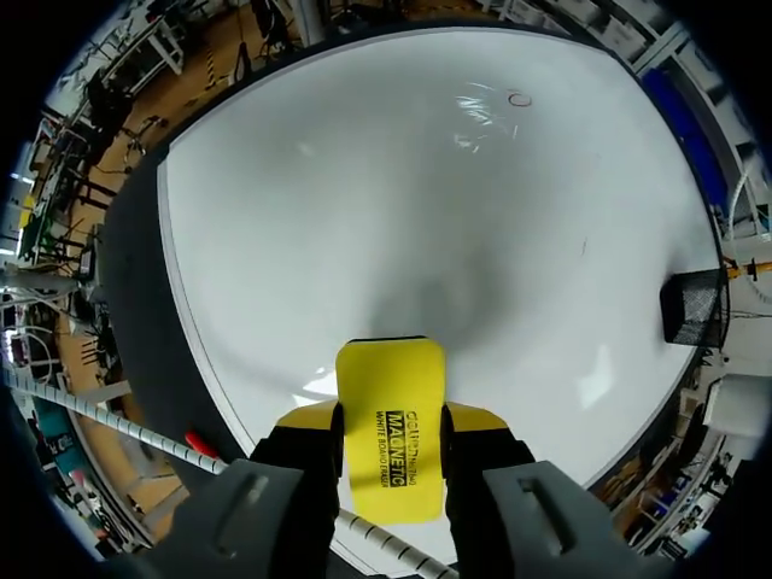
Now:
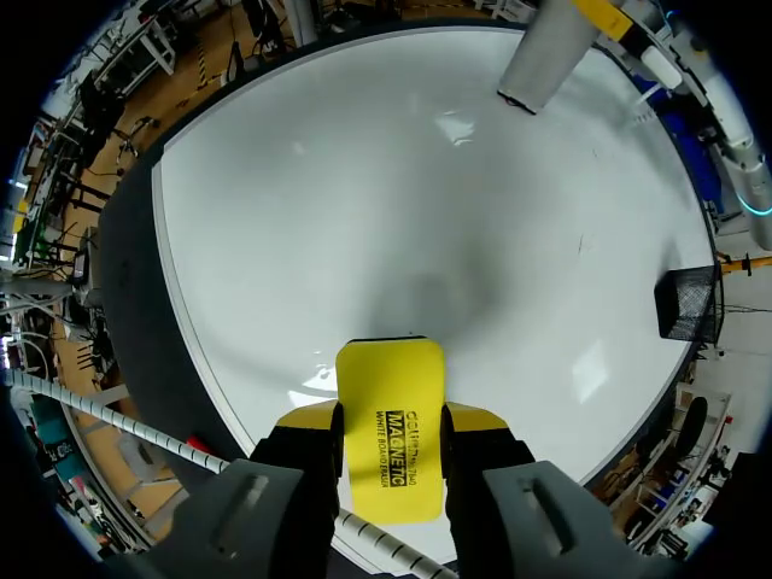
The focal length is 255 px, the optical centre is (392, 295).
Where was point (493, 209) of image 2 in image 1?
[498, 212]
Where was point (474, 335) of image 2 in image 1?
[477, 339]
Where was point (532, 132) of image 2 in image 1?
[537, 135]
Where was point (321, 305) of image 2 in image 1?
[324, 306]
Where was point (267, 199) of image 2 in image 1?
[271, 199]
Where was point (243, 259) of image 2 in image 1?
[246, 259]
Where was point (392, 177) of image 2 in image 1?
[397, 180]
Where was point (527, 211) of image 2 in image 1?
[532, 215]
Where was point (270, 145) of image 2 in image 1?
[276, 146]
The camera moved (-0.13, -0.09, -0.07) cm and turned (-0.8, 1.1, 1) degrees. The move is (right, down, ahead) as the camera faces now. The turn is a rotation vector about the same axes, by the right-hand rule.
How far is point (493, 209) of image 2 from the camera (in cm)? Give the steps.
Match in image 1: (498, 212)
Lens distortion: too large to triangulate
Estimated depth ≈ 17.6 cm
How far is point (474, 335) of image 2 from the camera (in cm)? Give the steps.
Match in image 1: (477, 339)
Lens distortion: small
With the camera's turn undone = (477, 339) rotated by (0.8, -1.1, -1) degrees = (472, 334)
Shift in x = 472 - 474 = -2 px, too small to triangulate
Estimated depth ≈ 17.3 cm
